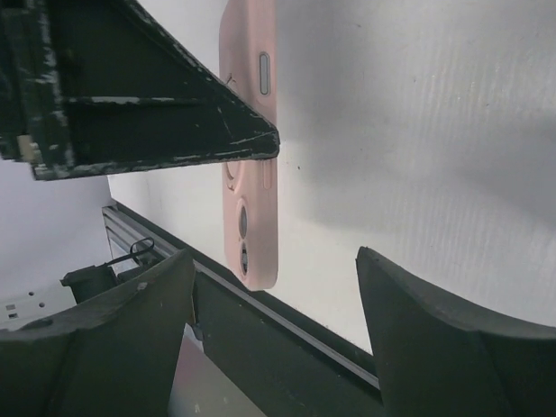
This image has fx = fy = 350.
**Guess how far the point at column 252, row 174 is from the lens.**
Approximately 0.153 meters.

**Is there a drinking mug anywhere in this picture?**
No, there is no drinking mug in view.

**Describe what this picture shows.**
A pink smartphone, seen edge-on, is near a scuffed dark pointed part in front of a pale surface, with dark gripper fingers at the bottom of the view and a dark metal rail behind.

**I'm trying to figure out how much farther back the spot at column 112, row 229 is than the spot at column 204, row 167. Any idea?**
0.324 meters, approximately.

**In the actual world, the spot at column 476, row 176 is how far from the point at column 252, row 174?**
Around 0.116 meters.

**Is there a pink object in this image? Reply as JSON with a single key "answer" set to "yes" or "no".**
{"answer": "yes"}

